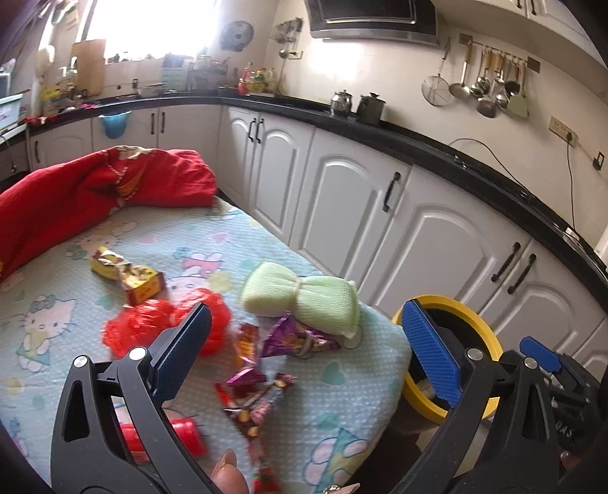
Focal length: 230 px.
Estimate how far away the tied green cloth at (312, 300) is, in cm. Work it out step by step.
Actual span ≈ 13.1 cm
Endpoints: (244, 284), (359, 311)
Span in pixels = √((359 − 244)² + (311 − 284)²) = 118 px
Depth = focal length × actual span ÷ span in pixels = 230 × 13.1 ÷ 118 = 25.5 cm
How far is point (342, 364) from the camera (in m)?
0.22
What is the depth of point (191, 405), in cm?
14.9
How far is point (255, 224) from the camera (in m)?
0.39
